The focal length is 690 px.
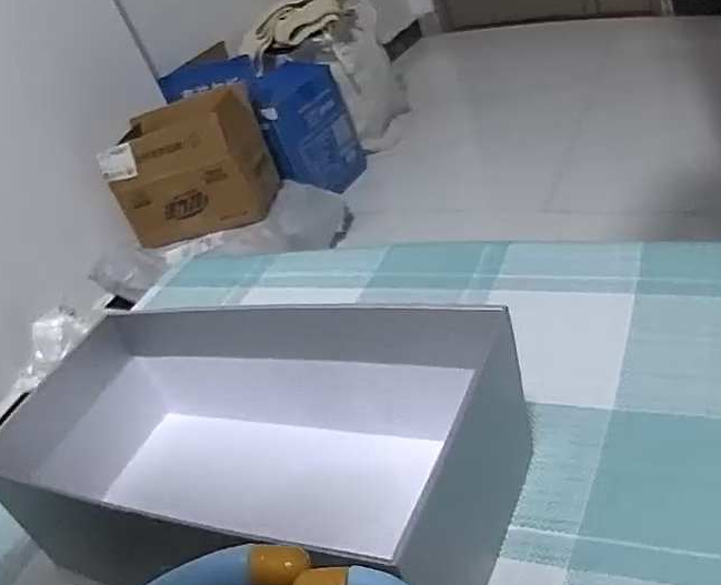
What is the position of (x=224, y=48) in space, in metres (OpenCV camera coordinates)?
(-0.307, -0.604, 1.574)

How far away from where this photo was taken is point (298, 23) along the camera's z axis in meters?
1.427

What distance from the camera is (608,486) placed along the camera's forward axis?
21.2cm

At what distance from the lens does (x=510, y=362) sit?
208 millimetres

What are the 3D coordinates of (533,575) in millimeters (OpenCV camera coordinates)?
(55, 84, 193)

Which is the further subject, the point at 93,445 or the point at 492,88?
the point at 492,88

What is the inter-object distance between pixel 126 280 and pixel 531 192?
78.4cm

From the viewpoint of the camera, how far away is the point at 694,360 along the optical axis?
0.815 ft

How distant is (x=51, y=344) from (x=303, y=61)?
2.696ft

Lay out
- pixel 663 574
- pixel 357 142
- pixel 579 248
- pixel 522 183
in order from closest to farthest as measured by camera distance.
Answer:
pixel 663 574, pixel 579 248, pixel 522 183, pixel 357 142

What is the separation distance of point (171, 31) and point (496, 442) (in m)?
1.472

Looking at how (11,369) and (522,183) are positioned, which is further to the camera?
(522,183)

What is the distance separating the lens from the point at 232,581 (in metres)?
0.118

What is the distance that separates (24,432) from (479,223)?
1072 mm

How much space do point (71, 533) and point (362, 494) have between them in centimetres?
10.6

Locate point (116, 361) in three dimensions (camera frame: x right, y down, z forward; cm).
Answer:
(-10.9, 2.9, 29.3)

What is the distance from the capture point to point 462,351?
0.221 meters

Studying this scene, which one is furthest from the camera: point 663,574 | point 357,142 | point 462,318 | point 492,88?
point 492,88

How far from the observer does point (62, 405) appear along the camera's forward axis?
10.45 inches

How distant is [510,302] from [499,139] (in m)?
1.303

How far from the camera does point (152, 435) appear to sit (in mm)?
308

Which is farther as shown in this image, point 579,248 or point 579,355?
point 579,248

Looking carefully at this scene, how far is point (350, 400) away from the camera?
0.259m
